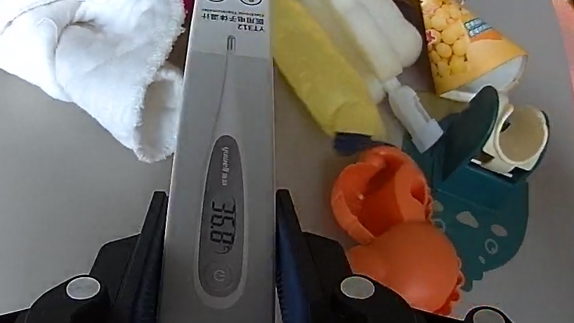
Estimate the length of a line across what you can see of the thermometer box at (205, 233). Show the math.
Actual span ≈ 2.6 cm
Endpoints: (165, 232), (274, 237)
Span in pixels = √((274 - 165)² + (237 - 232)²) = 109 px
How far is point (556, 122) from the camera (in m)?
0.220
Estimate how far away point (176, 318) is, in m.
0.088
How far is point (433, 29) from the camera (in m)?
0.182
